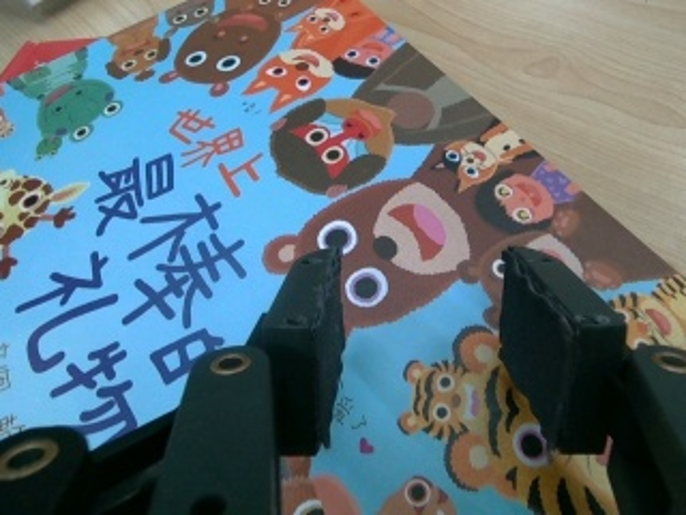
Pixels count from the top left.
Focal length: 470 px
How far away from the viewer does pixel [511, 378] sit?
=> 102 millimetres.
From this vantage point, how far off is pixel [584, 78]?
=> 174 millimetres.
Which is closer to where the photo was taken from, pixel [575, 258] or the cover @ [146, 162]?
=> Pixel [575, 258].
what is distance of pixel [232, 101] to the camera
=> 175 millimetres.
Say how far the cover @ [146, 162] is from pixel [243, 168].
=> 37 millimetres.
